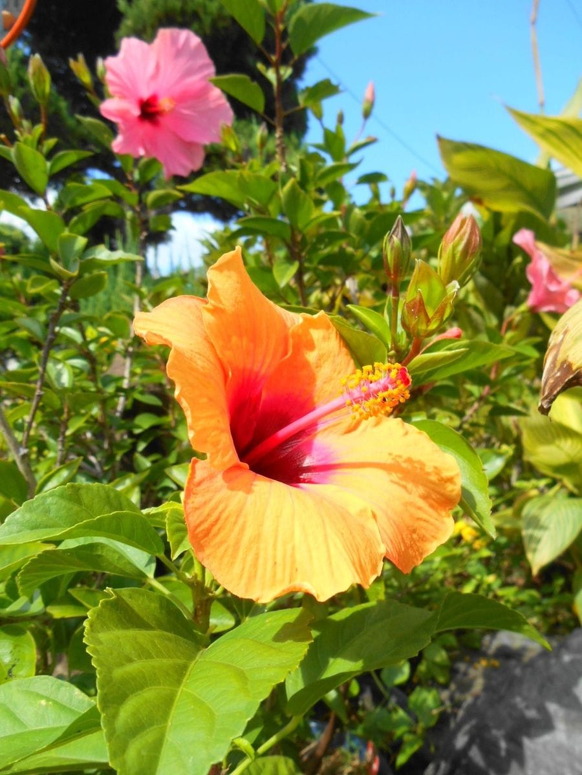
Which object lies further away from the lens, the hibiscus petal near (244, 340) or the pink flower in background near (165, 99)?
pink flower in background
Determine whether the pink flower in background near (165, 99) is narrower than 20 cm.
Yep
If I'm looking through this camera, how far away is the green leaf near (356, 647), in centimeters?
31.4
